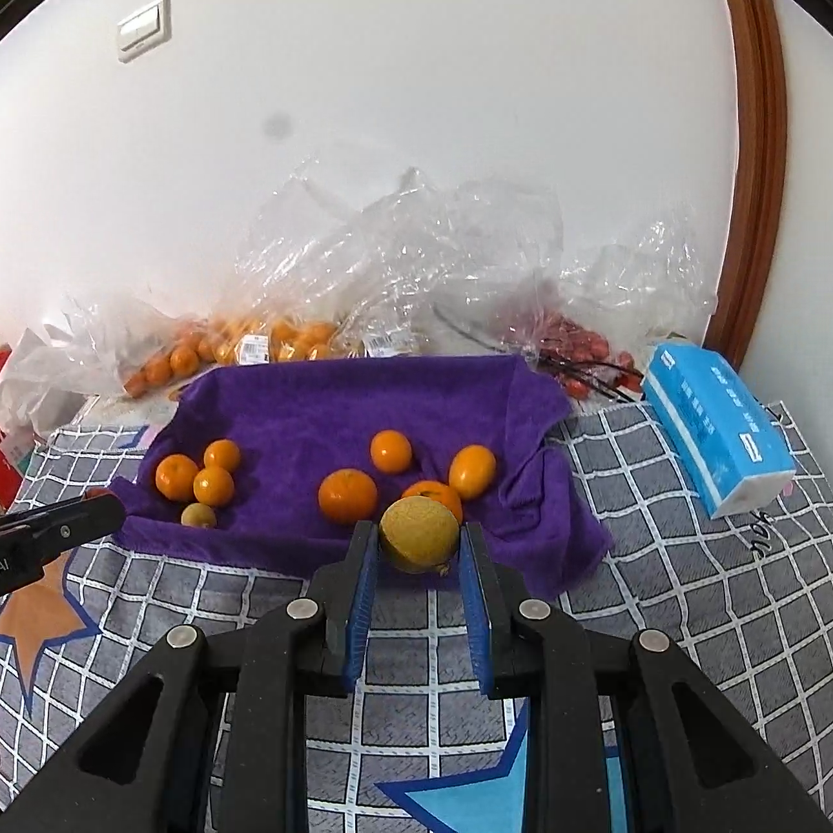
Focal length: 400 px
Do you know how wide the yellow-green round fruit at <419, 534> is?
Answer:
Approx. 0.023 m
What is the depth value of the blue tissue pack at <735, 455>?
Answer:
Approx. 0.221 m
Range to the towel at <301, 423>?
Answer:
Approx. 0.364 m
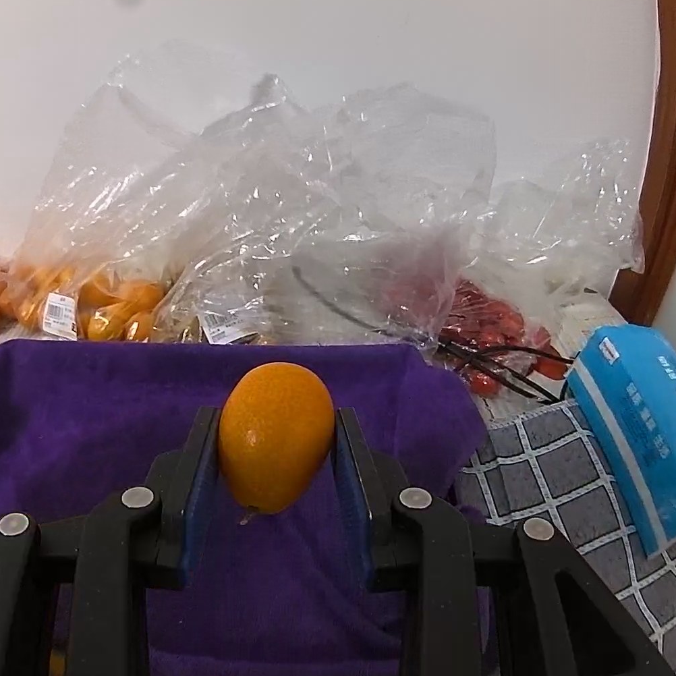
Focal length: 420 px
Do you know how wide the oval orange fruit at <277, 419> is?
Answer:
Approx. 0.030 m
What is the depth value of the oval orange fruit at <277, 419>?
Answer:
Approx. 0.102 m
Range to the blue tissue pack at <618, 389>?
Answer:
Approx. 0.197 m
